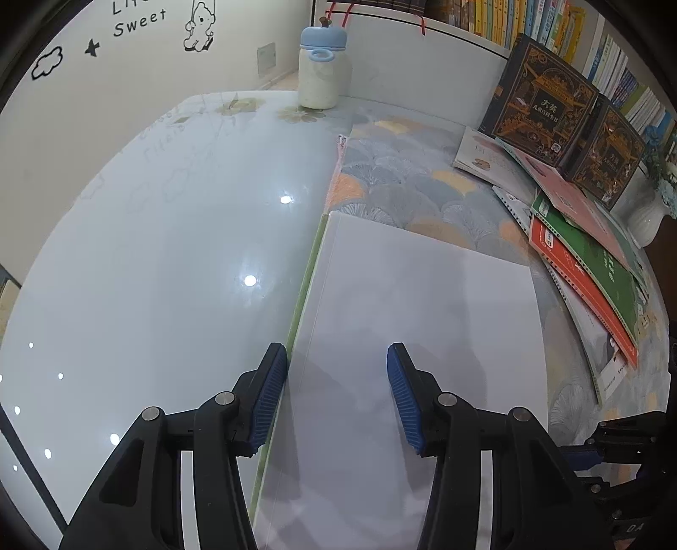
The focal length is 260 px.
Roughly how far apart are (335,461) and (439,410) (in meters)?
0.06

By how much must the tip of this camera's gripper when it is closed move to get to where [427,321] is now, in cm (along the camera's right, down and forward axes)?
(5.2, -1.2, 0.9)

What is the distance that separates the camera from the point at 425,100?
1.195ft

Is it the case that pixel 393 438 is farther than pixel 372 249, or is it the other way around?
pixel 372 249

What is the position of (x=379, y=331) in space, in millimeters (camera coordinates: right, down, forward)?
(23, 26, 135)

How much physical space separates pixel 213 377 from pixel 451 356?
13.3 cm

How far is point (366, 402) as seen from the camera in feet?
0.37

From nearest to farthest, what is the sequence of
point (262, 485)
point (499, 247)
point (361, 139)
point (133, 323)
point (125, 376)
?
point (262, 485) < point (125, 376) < point (133, 323) < point (499, 247) < point (361, 139)

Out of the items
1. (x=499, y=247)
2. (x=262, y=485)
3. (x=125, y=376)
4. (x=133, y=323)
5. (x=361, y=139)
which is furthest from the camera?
(x=361, y=139)

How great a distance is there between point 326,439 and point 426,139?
359 millimetres

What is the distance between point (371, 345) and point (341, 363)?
0.02 m

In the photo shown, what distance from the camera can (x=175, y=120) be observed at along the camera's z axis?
1.035 ft

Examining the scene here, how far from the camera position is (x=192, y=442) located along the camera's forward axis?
2.40 inches

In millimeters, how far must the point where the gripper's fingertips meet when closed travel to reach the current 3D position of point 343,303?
26

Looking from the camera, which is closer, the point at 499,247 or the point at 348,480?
the point at 348,480

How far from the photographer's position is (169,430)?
0.06 meters

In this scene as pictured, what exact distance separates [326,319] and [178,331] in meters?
0.09

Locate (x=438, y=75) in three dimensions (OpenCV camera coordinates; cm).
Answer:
(17.6, -35.4, 31.7)

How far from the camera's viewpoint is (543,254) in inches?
7.07

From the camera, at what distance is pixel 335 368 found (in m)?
0.12

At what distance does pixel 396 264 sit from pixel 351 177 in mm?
105

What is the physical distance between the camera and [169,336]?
13.6cm

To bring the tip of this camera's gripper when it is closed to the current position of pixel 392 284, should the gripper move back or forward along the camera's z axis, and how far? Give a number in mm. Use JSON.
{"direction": "forward", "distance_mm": 21}

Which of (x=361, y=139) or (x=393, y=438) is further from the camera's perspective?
(x=361, y=139)

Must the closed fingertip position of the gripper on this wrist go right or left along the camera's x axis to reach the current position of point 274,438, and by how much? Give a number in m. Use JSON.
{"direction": "left", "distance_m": 0.028}

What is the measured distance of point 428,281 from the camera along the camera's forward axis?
0.15 meters

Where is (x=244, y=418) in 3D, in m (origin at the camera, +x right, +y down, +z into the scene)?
(-0.029, 0.043, 0.070)
